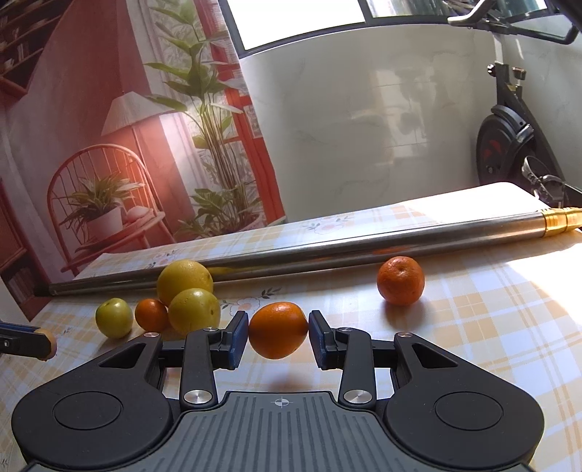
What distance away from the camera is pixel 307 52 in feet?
3.287

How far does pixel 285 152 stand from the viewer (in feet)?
4.175

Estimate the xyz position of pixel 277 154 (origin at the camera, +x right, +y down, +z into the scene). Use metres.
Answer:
(-0.009, -0.489, 1.282)

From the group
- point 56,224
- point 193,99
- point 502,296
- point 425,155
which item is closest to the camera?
point 502,296

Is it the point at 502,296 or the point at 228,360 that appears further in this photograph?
the point at 502,296

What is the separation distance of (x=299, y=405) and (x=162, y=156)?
1008mm

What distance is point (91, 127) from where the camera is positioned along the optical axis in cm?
69.6

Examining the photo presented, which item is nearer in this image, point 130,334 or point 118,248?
point 130,334

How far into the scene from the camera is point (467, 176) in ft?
3.712

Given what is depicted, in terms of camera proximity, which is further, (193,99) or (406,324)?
(193,99)

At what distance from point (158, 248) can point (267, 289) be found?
32.0cm

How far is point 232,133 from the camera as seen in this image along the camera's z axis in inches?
39.39

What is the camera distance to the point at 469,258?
0.217 meters

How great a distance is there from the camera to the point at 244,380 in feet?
0.623

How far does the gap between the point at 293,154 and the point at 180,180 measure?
58.9 centimetres

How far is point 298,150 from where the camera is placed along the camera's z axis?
1.258 m

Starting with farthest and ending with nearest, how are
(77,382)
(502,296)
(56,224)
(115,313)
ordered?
(56,224) > (115,313) > (502,296) > (77,382)

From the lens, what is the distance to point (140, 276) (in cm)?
34.2

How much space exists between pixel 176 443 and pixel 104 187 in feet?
3.243

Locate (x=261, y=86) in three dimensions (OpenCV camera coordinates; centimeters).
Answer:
(-8.5, -79.8, 112.0)

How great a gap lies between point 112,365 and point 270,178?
3.711 feet

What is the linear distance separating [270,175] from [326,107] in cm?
43.5

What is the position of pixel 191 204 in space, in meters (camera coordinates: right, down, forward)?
(-0.337, -0.191, 0.996)
